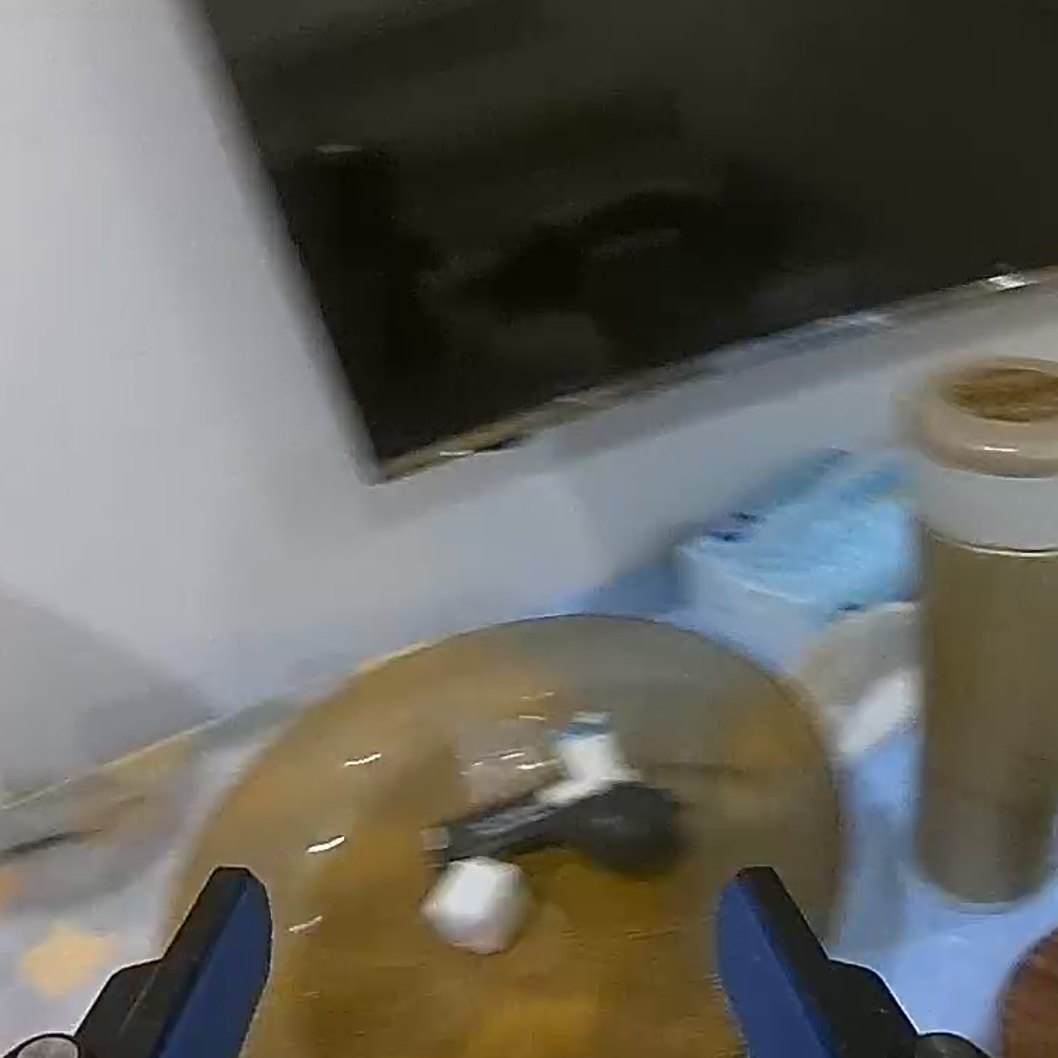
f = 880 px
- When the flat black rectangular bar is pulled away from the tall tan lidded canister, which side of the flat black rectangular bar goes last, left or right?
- right
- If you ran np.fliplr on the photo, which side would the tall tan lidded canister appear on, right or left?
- left
